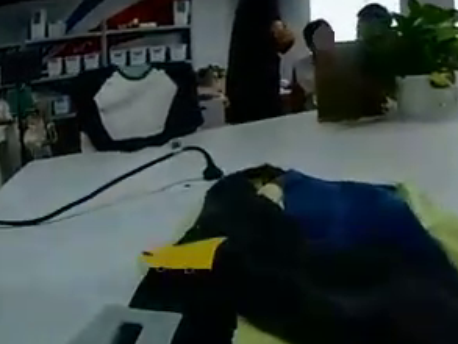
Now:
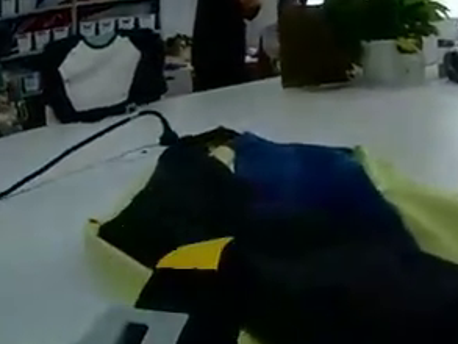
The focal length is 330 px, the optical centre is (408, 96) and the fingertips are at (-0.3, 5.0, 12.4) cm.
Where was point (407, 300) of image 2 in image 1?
[454, 324]
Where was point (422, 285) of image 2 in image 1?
out of view
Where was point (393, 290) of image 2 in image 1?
[441, 316]
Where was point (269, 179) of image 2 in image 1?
[318, 215]
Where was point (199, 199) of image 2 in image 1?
[248, 235]
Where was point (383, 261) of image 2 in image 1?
[429, 292]
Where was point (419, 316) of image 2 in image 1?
out of view
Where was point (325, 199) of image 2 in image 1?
[373, 235]
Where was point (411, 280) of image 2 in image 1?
[455, 307]
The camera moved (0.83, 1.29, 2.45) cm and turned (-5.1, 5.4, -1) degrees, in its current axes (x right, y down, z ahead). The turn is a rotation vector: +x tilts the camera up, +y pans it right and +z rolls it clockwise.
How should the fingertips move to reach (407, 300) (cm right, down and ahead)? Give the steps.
In image 1: (454, 324)
Lens distortion: too large to triangulate
Depth ≈ 14.1 cm
Right of the camera ≈ 0.0 cm
Down from the camera ≈ 10.1 cm
Offset = (right, down, depth) - fingertips = (0.0, 10.1, 14.1) - (-0.3, 5.0, 12.4) = (0.3, 5.1, 1.7) cm
Would closing now pinch that exact spot? no
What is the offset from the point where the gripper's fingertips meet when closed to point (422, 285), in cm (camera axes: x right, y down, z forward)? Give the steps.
In image 1: out of view, so can't triangulate
Depth ≈ 15.2 cm
Right of the camera ≈ 0.8 cm
Down from the camera ≈ 9.9 cm
Offset = (right, down, depth) - fingertips = (0.8, 9.9, 15.2) - (-0.3, 5.0, 12.4) = (1.1, 4.9, 2.8) cm
Would closing now pinch that exact spot? no
